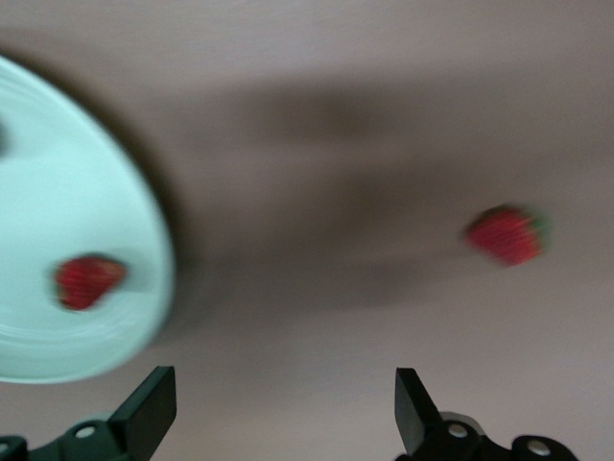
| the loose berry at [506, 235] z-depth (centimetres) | 21 |
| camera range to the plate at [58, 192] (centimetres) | 20 |
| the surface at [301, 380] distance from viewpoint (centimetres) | 27 |
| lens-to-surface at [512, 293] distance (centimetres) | 24 |
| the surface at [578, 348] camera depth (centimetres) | 26 |
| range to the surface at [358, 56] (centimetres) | 18 |
